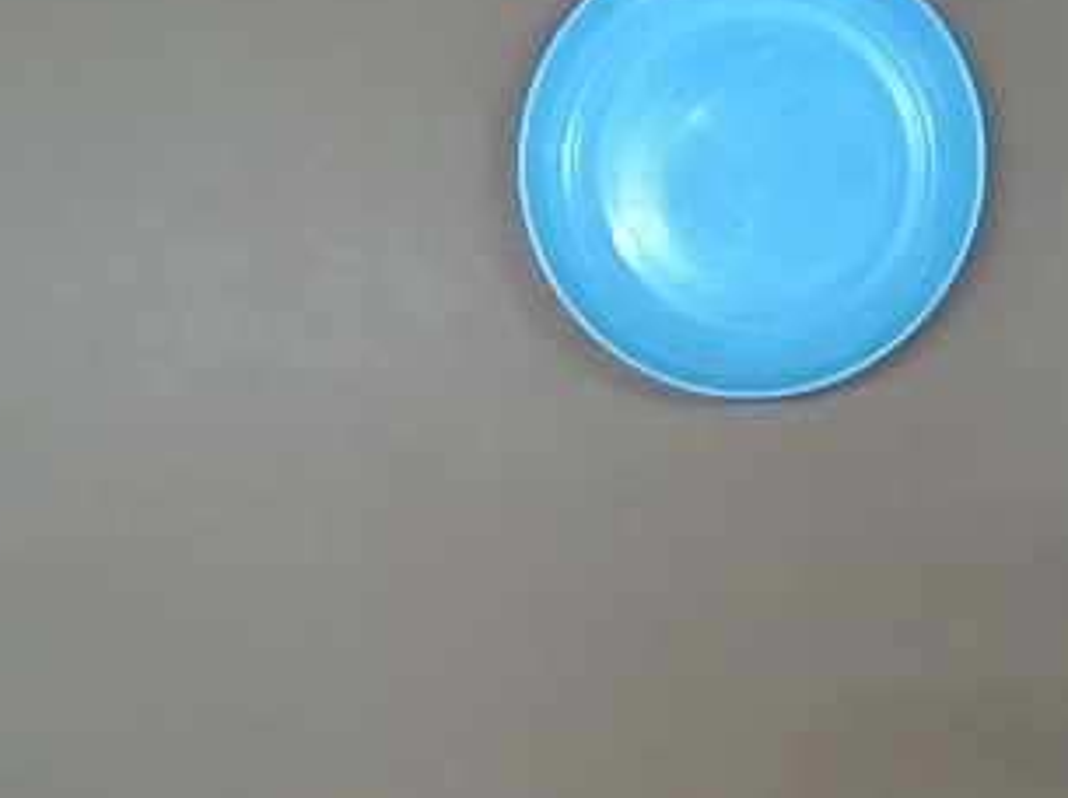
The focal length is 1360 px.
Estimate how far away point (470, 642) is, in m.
0.630
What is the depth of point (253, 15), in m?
0.605
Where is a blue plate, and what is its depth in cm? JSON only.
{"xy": [751, 124], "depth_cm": 59.7}
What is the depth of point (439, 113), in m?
0.607
